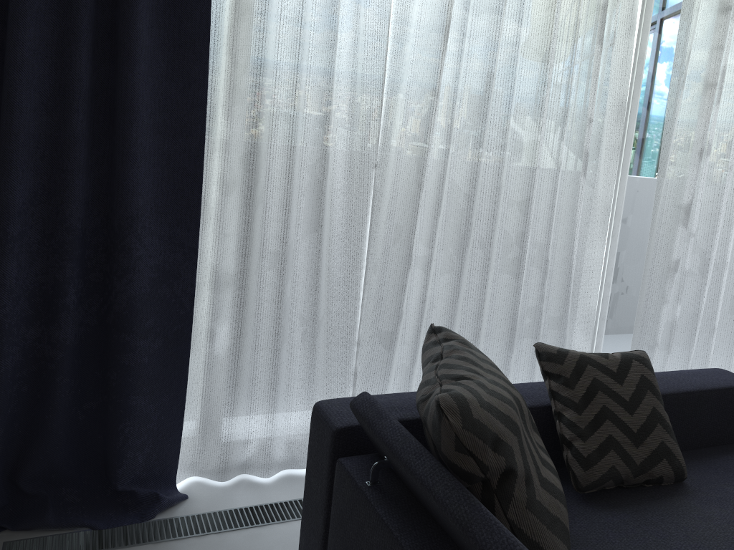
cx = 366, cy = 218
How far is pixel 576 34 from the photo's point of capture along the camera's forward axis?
2450 mm

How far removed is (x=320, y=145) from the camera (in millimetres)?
2081

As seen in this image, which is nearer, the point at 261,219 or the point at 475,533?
the point at 475,533

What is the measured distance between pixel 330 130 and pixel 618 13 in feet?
4.26

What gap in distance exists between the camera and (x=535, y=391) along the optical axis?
191cm

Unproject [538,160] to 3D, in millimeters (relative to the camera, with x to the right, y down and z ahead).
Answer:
(660, -222, 2433)

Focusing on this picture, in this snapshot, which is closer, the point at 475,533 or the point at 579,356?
the point at 475,533

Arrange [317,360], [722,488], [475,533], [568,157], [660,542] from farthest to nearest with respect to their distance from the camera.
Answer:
[568,157] → [317,360] → [722,488] → [660,542] → [475,533]

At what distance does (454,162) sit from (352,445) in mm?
1169

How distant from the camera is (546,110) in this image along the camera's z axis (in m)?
2.41

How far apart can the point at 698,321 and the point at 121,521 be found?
249cm

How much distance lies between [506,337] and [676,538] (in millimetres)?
1074

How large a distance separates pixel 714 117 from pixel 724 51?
0.29 m

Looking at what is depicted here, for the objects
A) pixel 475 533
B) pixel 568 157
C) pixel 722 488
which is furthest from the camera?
pixel 568 157

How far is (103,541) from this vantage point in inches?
71.0

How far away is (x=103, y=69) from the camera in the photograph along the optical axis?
1806 millimetres

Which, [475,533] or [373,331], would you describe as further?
[373,331]

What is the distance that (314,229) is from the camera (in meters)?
2.12

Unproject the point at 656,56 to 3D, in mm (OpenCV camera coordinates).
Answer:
(1317, -735, 2876)

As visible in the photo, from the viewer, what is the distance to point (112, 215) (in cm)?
184

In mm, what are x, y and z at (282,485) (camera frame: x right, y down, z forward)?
(-291, 922, 2187)

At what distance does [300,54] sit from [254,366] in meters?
1.06

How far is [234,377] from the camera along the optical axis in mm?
2102
